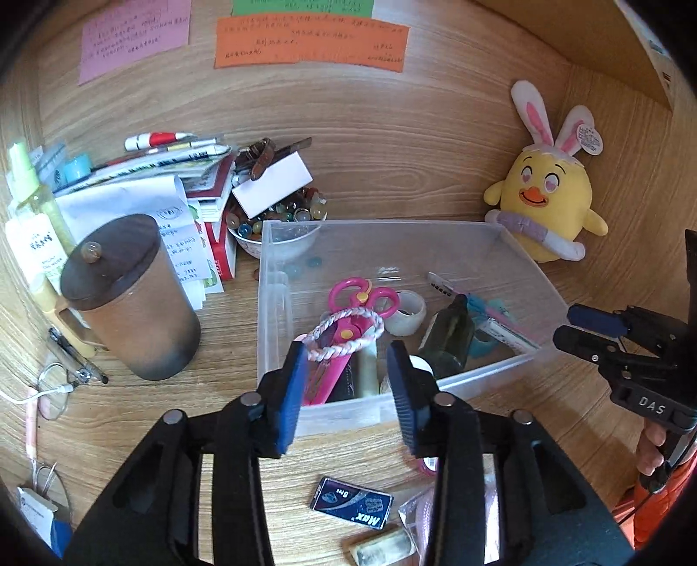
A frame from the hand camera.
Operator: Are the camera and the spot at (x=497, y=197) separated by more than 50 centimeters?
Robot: no
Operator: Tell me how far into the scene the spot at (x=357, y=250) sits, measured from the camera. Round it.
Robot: Maybe 0.26 meters.
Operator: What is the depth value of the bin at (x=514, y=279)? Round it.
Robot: That's 0.25 meters.
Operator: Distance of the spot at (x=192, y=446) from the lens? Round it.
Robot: Somewhere near 0.06 meters.
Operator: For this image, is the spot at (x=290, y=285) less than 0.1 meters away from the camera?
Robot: no
